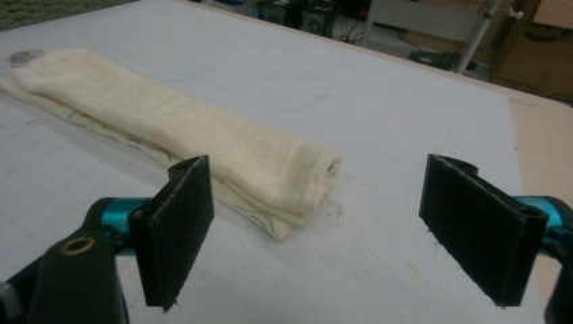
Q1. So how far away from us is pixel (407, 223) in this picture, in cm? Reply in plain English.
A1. The z-distance from the camera to pixel (407, 223) is 20.3 cm.

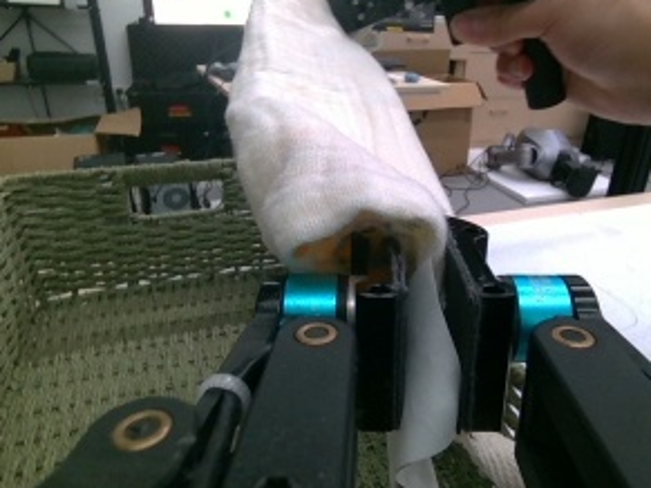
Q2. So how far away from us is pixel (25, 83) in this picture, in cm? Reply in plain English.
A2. The z-distance from the camera to pixel (25, 83) is 277.2 cm.

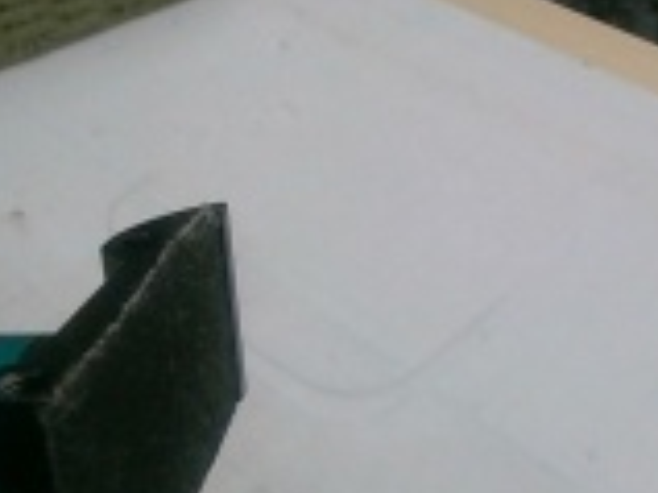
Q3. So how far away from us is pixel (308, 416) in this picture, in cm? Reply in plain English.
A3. The z-distance from the camera to pixel (308, 416) is 28.0 cm.

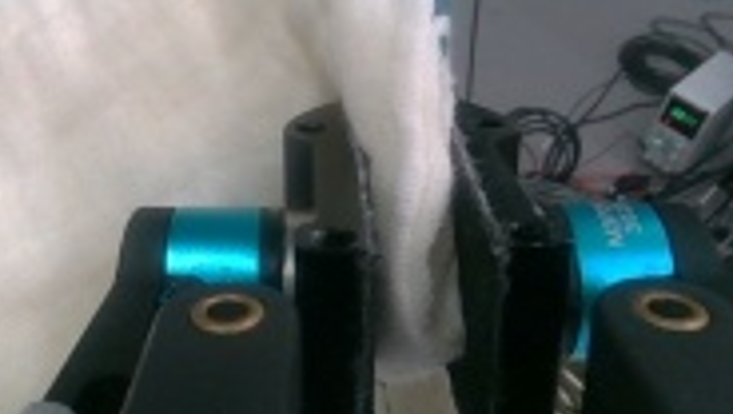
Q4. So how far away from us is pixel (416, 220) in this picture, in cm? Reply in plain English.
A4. The z-distance from the camera to pixel (416, 220) is 9.4 cm.

